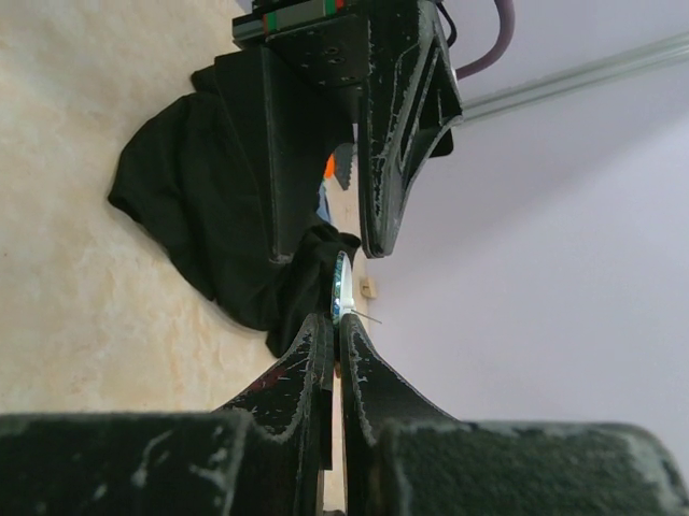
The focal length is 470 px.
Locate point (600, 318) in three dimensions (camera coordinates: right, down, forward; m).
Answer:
(0.373, 0.089, 0.671)

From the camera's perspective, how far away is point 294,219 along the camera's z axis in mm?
172

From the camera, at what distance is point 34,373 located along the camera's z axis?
0.271 m

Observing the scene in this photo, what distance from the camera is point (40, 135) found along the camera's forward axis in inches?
12.05

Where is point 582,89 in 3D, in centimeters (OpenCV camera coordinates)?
(42.1, -29.7, 81.5)

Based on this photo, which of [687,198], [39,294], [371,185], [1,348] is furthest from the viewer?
[687,198]

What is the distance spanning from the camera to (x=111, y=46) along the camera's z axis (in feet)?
1.255

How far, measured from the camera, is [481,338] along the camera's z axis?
0.732 metres

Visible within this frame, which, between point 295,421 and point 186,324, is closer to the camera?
point 295,421

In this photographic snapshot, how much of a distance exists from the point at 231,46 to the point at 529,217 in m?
0.525

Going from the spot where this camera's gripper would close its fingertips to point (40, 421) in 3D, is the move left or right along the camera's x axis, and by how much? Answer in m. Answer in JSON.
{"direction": "left", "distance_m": 0.019}

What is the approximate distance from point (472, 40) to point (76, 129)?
63.1cm

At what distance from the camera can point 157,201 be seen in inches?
14.95

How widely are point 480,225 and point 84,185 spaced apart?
632 millimetres

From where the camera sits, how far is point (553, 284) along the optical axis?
71.5 centimetres

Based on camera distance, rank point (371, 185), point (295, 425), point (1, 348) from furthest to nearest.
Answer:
point (1, 348) > point (371, 185) > point (295, 425)

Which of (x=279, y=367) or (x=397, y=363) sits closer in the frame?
(x=279, y=367)

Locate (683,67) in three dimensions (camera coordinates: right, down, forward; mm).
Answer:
(557, -314, 754)

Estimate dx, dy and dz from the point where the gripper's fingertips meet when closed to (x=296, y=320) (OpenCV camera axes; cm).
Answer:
(-4.9, 4.7, 35.5)

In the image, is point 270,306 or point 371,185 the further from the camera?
point 270,306

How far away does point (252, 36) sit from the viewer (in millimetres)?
174

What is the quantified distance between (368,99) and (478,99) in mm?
791

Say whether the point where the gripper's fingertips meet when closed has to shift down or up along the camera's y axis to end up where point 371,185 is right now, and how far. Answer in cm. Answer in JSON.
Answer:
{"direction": "up", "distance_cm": 4.5}

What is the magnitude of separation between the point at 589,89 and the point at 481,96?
18.3 cm

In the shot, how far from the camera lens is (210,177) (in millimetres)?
418

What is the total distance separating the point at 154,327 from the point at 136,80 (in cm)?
21.3

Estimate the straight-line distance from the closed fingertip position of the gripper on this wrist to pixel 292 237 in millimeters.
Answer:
40
